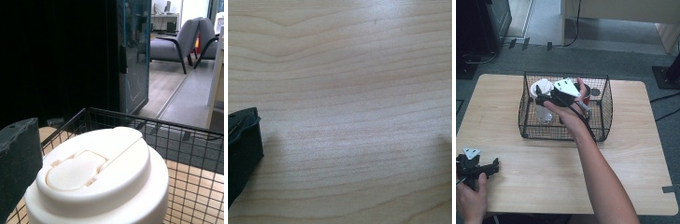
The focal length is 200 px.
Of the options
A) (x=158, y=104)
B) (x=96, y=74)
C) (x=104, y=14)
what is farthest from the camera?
(x=158, y=104)

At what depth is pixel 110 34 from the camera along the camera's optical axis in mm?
1184

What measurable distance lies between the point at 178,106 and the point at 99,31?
3.789 feet

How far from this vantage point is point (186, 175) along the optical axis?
0.352 meters

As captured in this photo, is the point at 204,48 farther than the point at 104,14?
Yes

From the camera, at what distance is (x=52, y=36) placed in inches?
50.04

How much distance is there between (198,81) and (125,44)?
1.631 m

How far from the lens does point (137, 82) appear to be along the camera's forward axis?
1.743 meters

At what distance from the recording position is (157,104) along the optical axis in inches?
80.97

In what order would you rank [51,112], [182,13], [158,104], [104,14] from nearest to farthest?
[104,14]
[51,112]
[158,104]
[182,13]

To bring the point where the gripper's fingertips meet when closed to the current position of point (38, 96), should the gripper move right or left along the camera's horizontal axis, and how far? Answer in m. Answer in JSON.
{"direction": "left", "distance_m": 0.495}

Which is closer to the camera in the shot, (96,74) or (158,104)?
(96,74)

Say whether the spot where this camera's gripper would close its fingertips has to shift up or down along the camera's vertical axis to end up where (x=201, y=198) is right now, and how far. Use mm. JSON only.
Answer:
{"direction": "down", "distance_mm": 129}

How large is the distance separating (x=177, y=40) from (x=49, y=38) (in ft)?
7.534

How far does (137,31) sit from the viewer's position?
1545 mm

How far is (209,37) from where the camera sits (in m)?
3.095

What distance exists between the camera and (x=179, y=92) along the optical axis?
2.297 meters

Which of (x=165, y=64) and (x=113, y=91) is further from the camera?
(x=165, y=64)

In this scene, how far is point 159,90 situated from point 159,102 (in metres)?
0.361

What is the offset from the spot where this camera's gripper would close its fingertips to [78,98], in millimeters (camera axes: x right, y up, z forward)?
(-247, 102, 1341)

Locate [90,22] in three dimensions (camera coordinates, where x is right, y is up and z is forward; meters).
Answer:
(-0.125, 0.518, 1.182)

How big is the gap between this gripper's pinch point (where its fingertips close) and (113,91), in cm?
123.5

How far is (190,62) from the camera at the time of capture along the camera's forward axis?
3349 millimetres

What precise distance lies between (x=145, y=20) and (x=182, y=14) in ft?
11.792

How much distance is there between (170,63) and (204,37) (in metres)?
0.681

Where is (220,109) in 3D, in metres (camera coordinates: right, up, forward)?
(1.032, 0.022, 1.864)

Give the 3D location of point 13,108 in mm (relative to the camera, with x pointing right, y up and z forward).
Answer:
(-582, 20, 1233)
